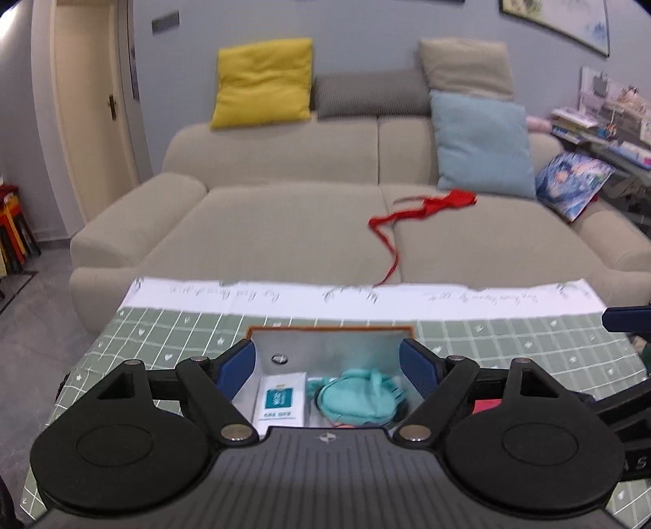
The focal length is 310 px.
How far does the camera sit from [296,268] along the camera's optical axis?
2.218 feet

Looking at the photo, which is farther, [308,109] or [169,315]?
[308,109]

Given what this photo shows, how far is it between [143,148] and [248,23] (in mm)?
1838

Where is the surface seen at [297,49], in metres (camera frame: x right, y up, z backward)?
(-0.121, 0.930, -1.023)

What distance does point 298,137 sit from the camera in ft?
3.67

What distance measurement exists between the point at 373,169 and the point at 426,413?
116.8cm

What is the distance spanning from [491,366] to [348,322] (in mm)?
259

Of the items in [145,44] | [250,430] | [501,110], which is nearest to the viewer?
[250,430]

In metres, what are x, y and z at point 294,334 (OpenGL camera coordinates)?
(-0.039, -0.078, -0.369)

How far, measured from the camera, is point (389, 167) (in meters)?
1.13

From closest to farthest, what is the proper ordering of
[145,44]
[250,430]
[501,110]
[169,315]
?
[250,430] → [169,315] → [501,110] → [145,44]

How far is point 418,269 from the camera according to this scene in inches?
26.38

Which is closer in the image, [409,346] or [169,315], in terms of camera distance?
[409,346]

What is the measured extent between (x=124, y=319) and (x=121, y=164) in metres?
2.49

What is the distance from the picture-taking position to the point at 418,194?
981 mm

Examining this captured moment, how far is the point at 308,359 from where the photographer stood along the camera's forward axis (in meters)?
0.40

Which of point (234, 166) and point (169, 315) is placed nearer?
point (169, 315)

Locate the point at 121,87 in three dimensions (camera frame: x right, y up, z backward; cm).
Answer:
(-188.6, 169.0, -192.4)

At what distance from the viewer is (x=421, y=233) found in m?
0.76

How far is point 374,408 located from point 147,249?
0.79 meters

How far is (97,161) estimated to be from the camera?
6.252ft

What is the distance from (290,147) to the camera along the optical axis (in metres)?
1.12

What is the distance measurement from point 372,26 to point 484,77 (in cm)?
52.9
